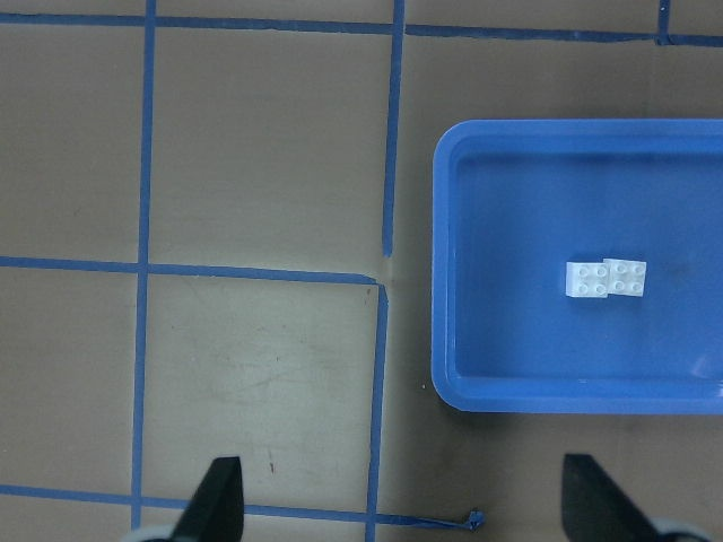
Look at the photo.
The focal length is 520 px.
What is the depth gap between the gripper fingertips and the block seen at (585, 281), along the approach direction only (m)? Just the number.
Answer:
0.327
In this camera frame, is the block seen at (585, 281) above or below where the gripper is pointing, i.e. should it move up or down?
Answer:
up
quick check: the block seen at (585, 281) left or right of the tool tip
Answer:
right
